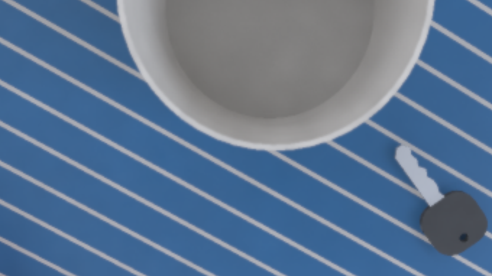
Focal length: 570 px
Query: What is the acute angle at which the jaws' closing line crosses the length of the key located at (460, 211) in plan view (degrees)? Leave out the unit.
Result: 50
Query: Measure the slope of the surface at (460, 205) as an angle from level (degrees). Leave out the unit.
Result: 0
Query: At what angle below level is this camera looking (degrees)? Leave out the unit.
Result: 83
